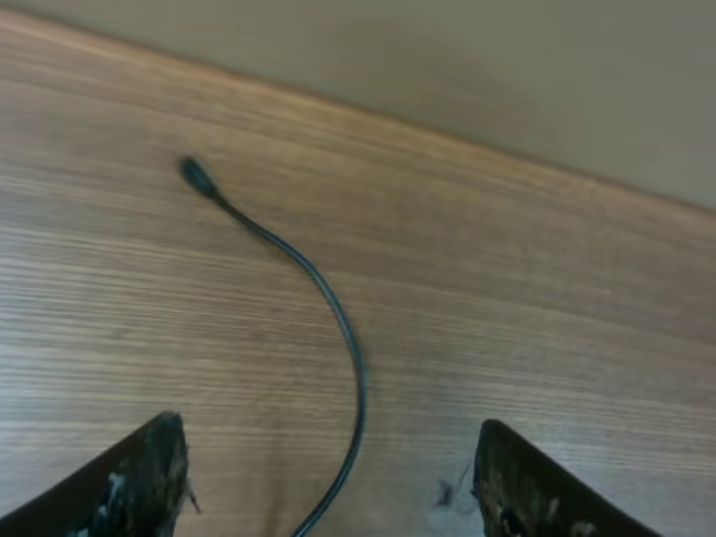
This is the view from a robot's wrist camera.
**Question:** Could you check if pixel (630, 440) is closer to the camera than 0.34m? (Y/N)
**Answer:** Y

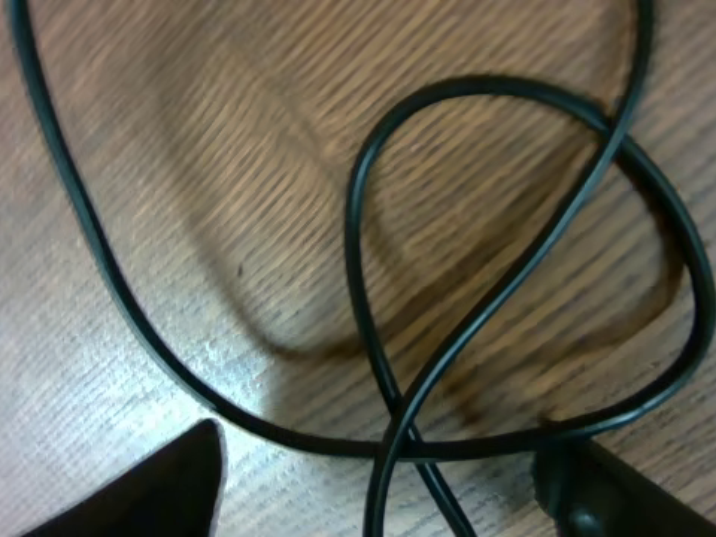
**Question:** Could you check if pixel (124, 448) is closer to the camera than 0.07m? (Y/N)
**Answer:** N

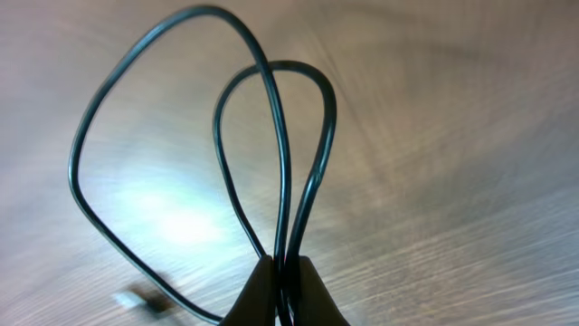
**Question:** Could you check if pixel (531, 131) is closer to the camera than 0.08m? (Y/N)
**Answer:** N

